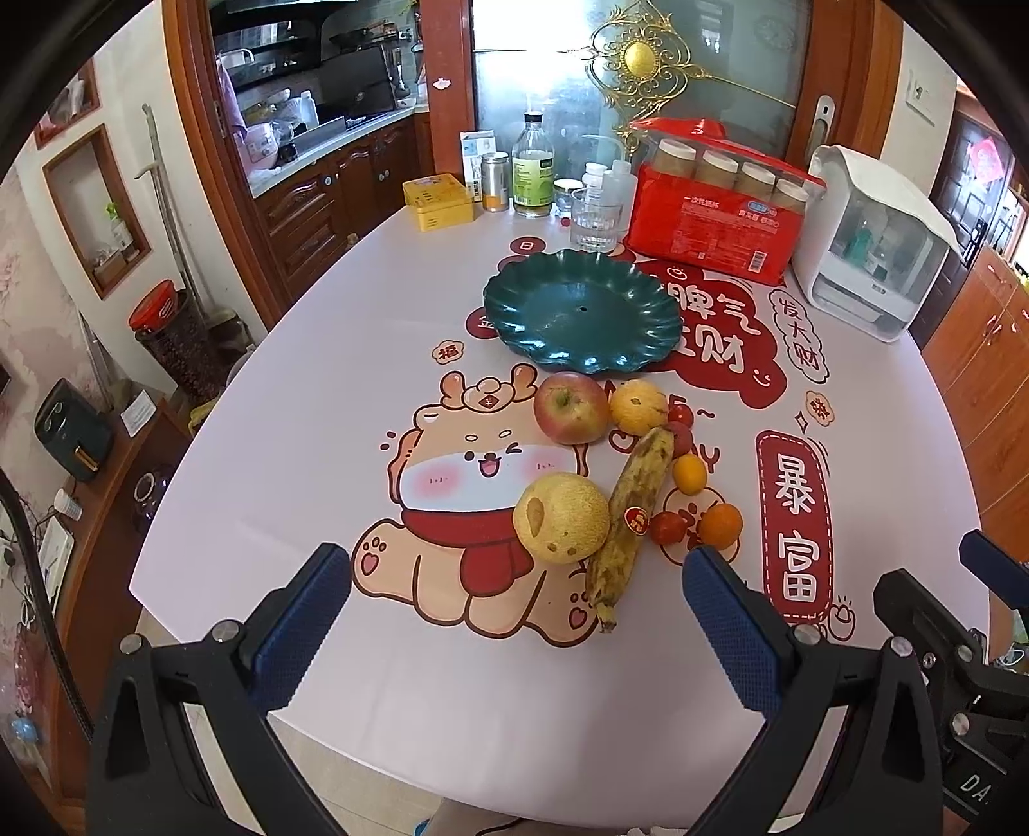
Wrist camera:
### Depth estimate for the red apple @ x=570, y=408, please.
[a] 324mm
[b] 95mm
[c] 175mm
a

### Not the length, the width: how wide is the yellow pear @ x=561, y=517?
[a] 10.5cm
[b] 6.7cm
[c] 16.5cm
b

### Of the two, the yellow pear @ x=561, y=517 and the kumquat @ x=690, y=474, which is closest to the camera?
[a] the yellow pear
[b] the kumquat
a

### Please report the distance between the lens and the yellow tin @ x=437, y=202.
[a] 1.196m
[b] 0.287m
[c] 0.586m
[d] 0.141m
c

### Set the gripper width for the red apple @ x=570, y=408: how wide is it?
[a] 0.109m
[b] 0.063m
b

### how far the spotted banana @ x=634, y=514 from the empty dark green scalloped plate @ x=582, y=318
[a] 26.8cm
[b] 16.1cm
a

